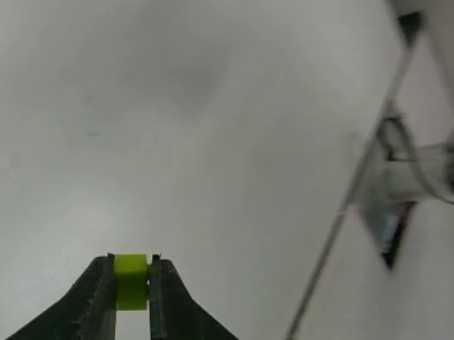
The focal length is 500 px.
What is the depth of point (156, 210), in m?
0.365
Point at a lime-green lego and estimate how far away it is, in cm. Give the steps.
Pixel: (129, 266)
Edge pixels: (131, 255), (131, 309)
Apparent size = 309 - 255 = 54 px
True size ≈ 1.6 cm
Distance from the camera = focal length * true size / apparent size = 500 * 1.6 / 54 = 14.8 cm
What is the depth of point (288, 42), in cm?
51.2
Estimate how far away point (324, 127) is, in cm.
54.7
